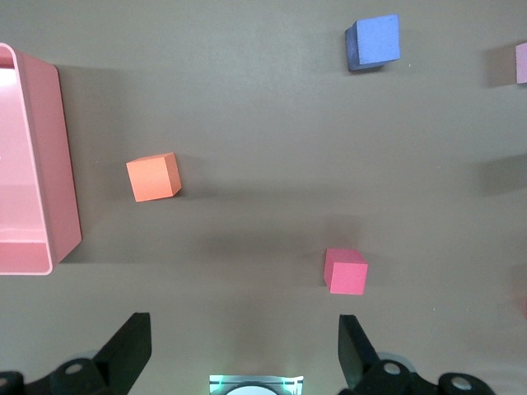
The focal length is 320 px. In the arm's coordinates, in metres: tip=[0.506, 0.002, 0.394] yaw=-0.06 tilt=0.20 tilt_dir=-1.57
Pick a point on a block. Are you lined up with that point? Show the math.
Block: at (372, 39)
Spot straight below the gripper: (256, 171)
Offset right in the picture ≈ 0.169 m
Offset up in the picture ≈ 0.195 m
Picture right, in the arm's axes = (cos(yaw), sin(yaw)) = (cos(-0.06), sin(-0.06)) = (0.998, -0.060)
Picture up, in the arm's axes = (-sin(yaw), cos(yaw)) = (0.060, 0.998)
Move = offset right × picture right + offset up × picture up = 0.169 × (0.998, -0.060) + 0.195 × (0.060, 0.998) = (0.180, 0.184) m
Goal = tip + move = (0.506, 0.002) + (0.180, 0.184) = (0.686, 0.186) m
Distance to move = √(0.180² + 0.184²) = 0.257 m
Lined up (within 0.02 m)? 0.257 ≥ 0.02, so no
